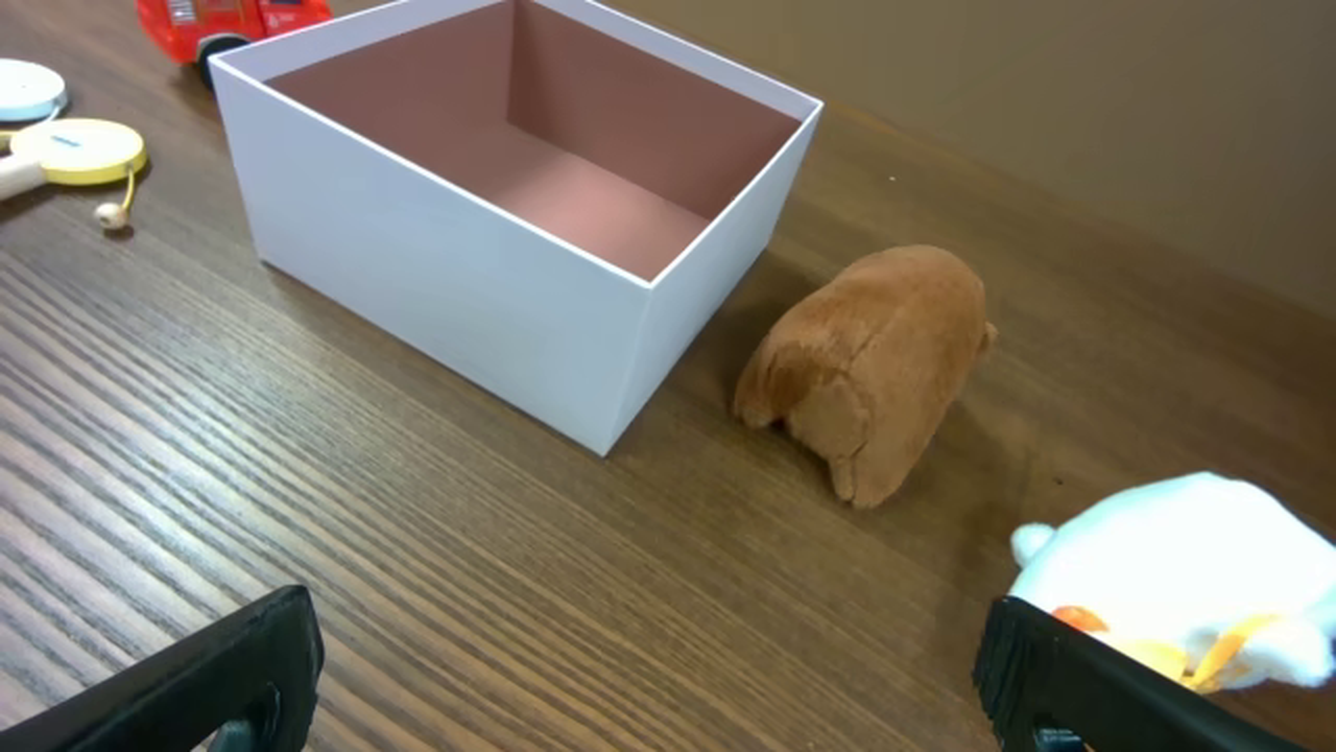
How much is the width of the plush toy located at (865, 358)?
A: 6.6 cm
B: 4.5 cm
C: 9.7 cm
C
The plush toy located at (865, 358) is how far from the camera?
A: 17.9 cm
B: 35.2 cm
C: 49.3 cm
D: 25.1 cm
D
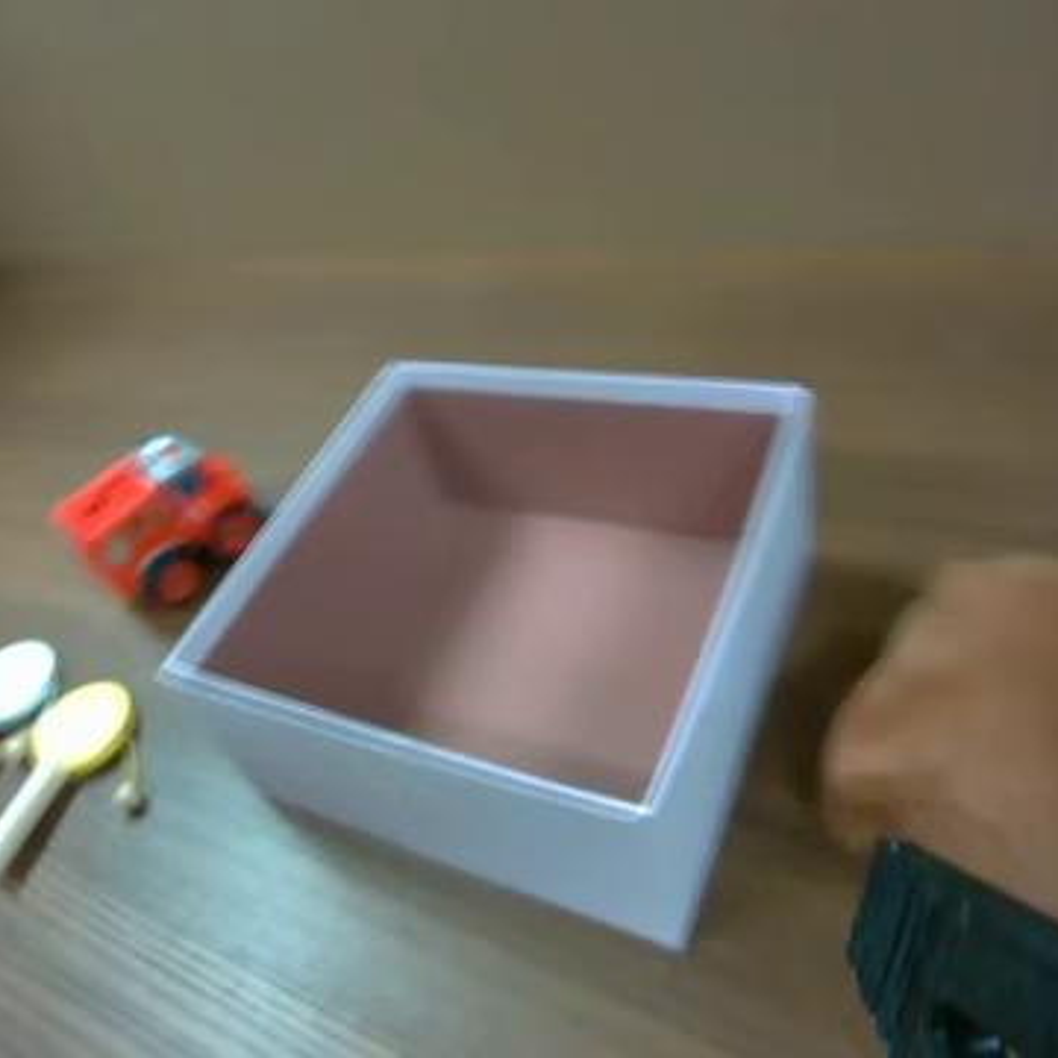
How much is the width of the toy car located at (160, 518)?
A: 5.7 cm
B: 9.3 cm
B
The plush toy located at (994, 709) is how far from the camera?
A: 10.2 cm
B: 26.5 cm
C: 16.5 cm
B
